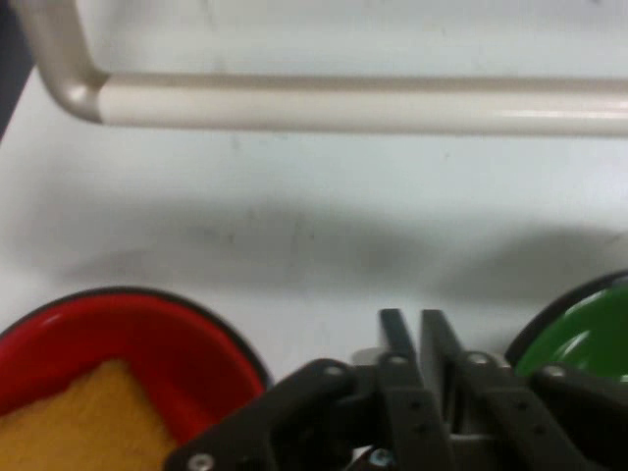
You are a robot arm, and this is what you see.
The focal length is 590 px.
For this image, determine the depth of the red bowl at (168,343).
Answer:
It's about 25.6cm away.
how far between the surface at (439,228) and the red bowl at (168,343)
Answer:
Around 14.2cm, point to point.
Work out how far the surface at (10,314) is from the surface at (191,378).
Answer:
About 11.2cm.
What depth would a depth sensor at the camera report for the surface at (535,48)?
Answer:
34.8cm from the camera.
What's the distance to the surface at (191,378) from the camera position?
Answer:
I'd say 26.5cm.
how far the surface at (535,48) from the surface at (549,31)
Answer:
Straight line: 1.3cm.
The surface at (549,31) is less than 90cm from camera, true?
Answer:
Yes
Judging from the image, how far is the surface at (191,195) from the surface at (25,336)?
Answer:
Somewhere around 10.7cm.
